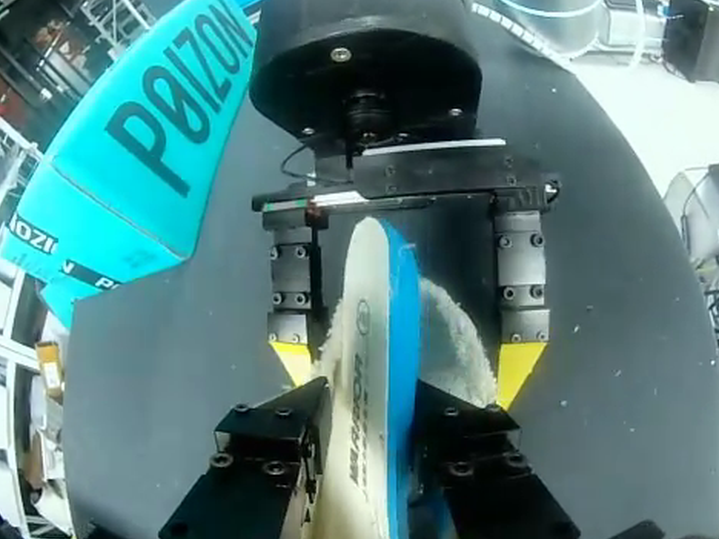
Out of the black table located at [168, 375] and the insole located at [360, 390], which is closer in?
The insole
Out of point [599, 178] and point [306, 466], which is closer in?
Point [306, 466]
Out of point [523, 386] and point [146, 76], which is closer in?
Point [523, 386]
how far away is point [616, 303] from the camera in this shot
0.131 meters
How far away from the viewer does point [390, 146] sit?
0.119 meters
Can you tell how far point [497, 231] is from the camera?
0.116 meters
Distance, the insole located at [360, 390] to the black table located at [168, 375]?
0.197 meters
